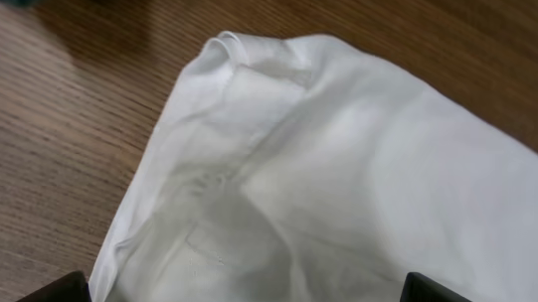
Looking down the gripper's axis, how far ahead of the tips is the white garment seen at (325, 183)? Round it. Use a full sentence.
Ignoring sideways offset, the white garment is ahead of the fingertips along the gripper's pointing direction by 0.07 metres.

Where does the white garment sit laterally compared with the fingertips? Round it. Use a full sentence.
The lateral offset of the white garment from the gripper fingertips is 0.04 metres right.

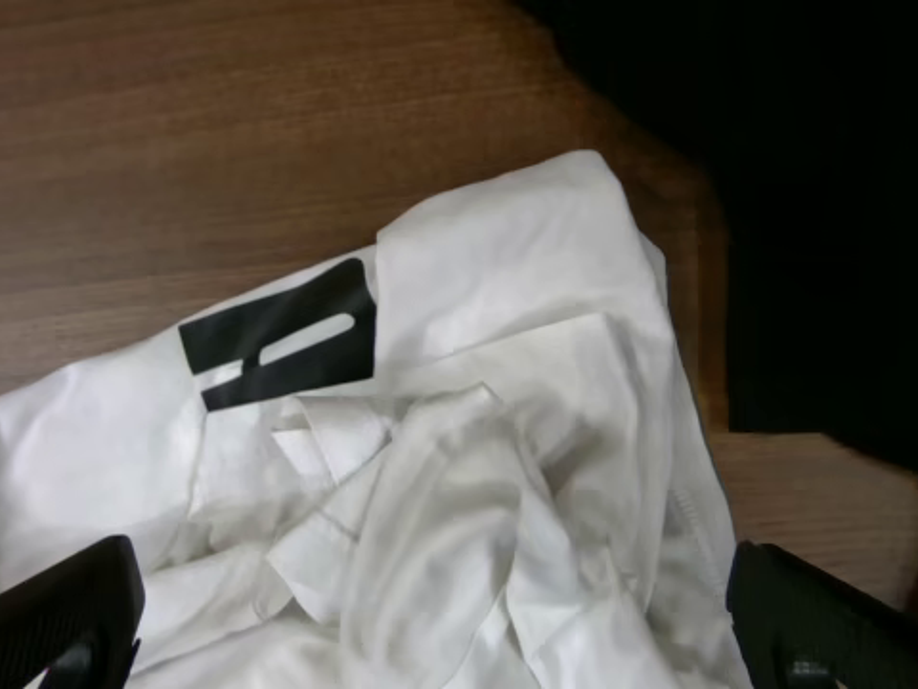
Looking down the gripper's axis, how far ahead of the tips is the white garment seen at (285, 494)? Round it. Use a full sentence.
Ignoring sideways offset, the white garment seen at (285, 494) is ahead of the fingertips along the gripper's pointing direction by 0.12 metres.

Where does the black garment seen at (859, 111) sit laterally compared with the fingertips? Round it. Use a full sentence.
The lateral offset of the black garment seen at (859, 111) from the gripper fingertips is 0.13 metres right.

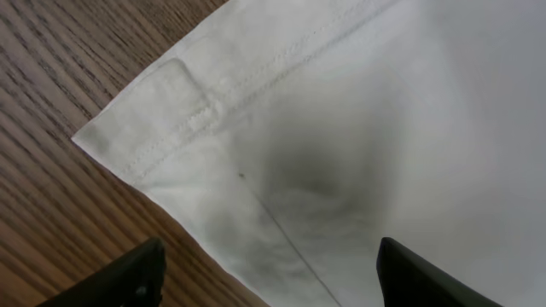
Looking down the gripper's axis, how far ahead of the tips is the white garment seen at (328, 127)? Round it. Use a full sentence.
Ignoring sideways offset, the white garment is ahead of the fingertips along the gripper's pointing direction by 0.03 metres.

Where does the white garment sit laterally compared with the fingertips? Round it. Use a full sentence.
The lateral offset of the white garment from the gripper fingertips is 0.02 metres right.

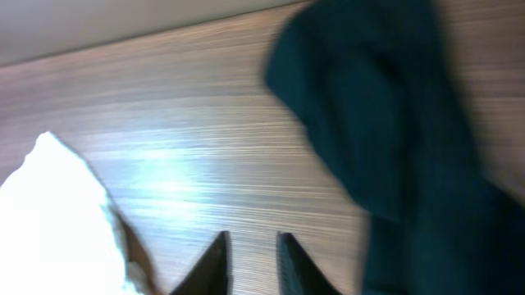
Looking down the gripper's axis, how far ahead of the tips is the black garment seen at (356, 74)? Round it. Use a full sentence.
Ignoring sideways offset, the black garment seen at (356, 74) is ahead of the fingertips along the gripper's pointing direction by 0.17 metres.

Where does the black garment seen at (356, 74) sit laterally compared with the fingertips? Round it. Use a full sentence.
The lateral offset of the black garment seen at (356, 74) from the gripper fingertips is 0.08 metres right.

